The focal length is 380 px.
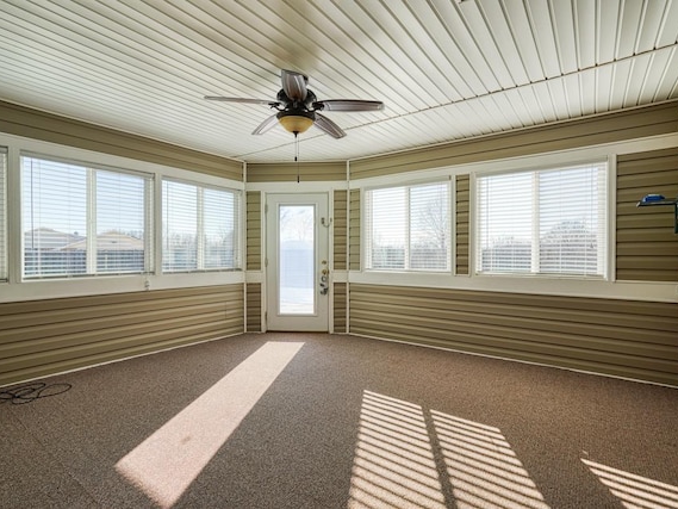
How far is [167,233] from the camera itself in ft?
15.8

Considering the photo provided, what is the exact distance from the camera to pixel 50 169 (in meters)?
3.74

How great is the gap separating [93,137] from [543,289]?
16.9 feet

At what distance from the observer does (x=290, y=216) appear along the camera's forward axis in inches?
226

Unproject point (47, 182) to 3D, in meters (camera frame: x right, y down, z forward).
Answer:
(-2.94, -0.72, 3.72)

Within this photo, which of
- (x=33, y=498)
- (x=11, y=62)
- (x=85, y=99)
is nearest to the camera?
(x=33, y=498)

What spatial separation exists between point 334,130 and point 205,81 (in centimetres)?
115

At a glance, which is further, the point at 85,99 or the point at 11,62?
the point at 85,99

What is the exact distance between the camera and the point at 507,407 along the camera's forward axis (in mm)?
3061

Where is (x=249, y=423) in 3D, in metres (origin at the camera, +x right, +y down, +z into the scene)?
(-0.65, 1.23, 2.72)

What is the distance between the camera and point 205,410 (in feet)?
9.63

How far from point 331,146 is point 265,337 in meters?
2.82

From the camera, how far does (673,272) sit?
3526 millimetres

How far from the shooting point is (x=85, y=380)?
3595mm

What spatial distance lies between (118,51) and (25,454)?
271 cm

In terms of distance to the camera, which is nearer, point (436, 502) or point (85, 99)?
point (436, 502)

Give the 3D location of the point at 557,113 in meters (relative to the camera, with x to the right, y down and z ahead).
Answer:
(2.20, -1.42, 3.85)

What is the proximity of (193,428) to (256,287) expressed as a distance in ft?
10.4

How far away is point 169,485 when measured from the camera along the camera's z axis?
199 cm

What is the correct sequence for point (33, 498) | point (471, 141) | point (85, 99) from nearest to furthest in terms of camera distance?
point (33, 498), point (85, 99), point (471, 141)

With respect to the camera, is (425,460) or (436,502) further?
(425,460)

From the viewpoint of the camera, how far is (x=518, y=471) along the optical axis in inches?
85.9

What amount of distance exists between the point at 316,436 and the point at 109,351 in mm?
2937
